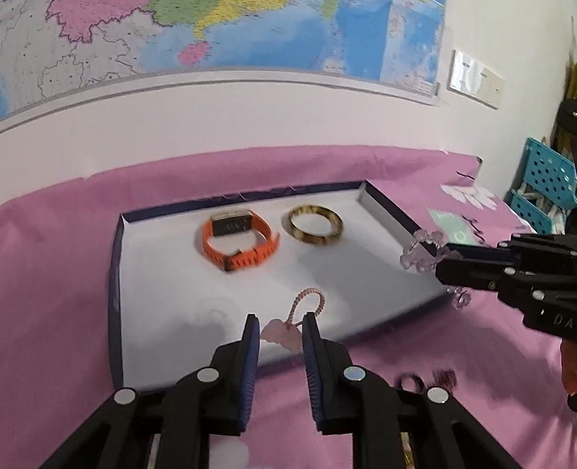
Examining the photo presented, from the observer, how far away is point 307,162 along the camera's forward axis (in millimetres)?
388

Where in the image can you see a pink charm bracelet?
(284, 337)

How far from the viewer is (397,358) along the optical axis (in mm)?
187

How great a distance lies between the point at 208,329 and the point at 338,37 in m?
0.386

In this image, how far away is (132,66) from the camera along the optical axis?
23.6 centimetres

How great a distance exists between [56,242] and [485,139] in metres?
0.895

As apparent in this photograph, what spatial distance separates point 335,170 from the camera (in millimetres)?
412

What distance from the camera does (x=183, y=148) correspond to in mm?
327

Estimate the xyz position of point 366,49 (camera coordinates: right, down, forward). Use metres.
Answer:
(0.117, -0.275, 0.331)

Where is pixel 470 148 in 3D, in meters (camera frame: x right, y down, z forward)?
(0.456, -0.222, 0.557)

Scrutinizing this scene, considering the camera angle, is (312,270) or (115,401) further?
(312,270)

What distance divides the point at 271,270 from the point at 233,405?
0.179m

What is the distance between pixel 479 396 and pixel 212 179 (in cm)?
37.5

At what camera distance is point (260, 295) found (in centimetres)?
22.2

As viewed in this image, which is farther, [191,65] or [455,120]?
[455,120]

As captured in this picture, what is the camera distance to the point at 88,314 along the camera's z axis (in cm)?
18.0

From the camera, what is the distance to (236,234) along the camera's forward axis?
278 millimetres

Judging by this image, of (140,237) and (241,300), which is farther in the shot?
(140,237)
